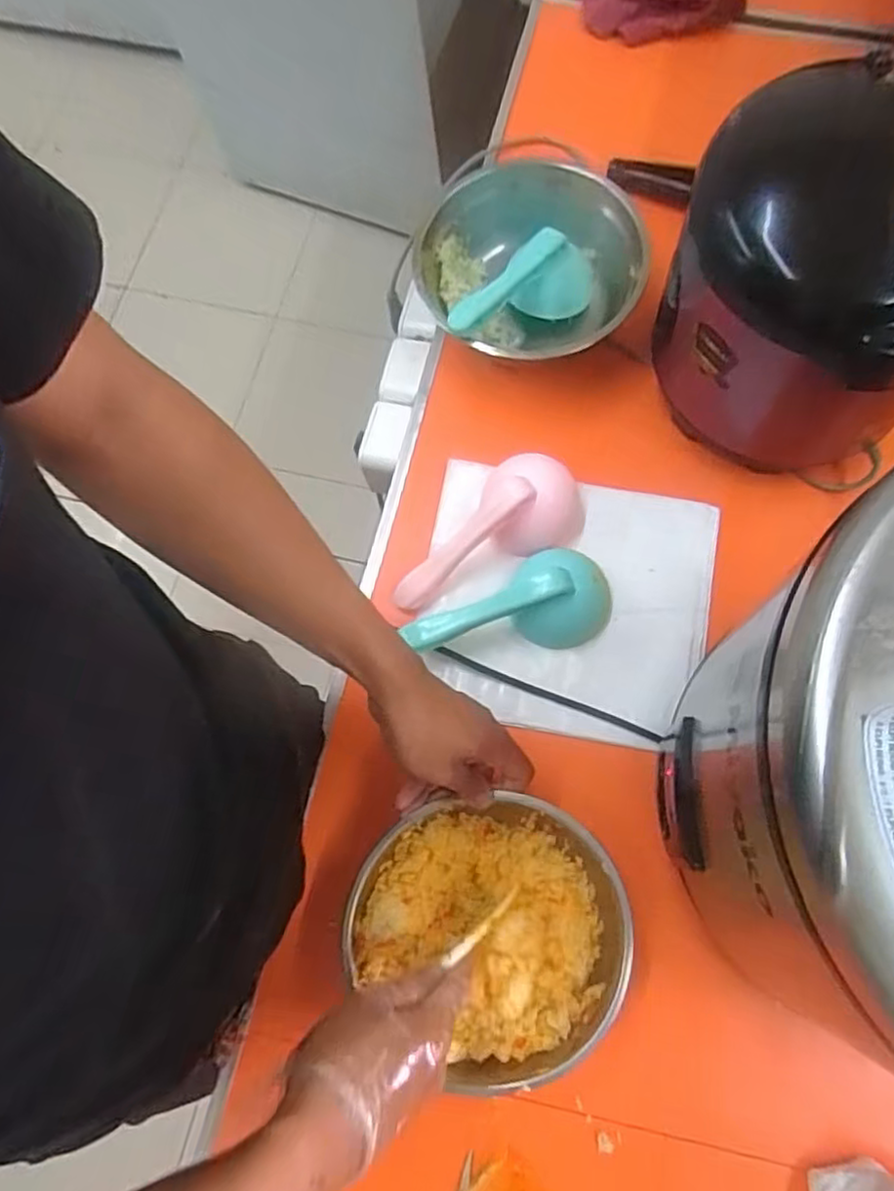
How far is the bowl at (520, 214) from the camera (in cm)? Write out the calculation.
Endpoints: (412, 259), (648, 259)
True size ≈ 25.1 cm
Size in the image = 648 − 412 = 236 px
Focal length ≈ 690 px
Depth = focal length × true size ÷ size in the image = 690 × 25.1 ÷ 236 = 73.4 cm
